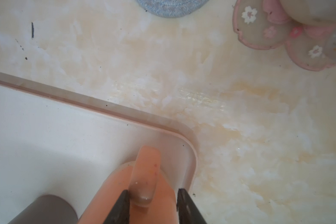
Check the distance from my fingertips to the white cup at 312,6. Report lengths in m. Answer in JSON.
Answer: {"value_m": 0.179}
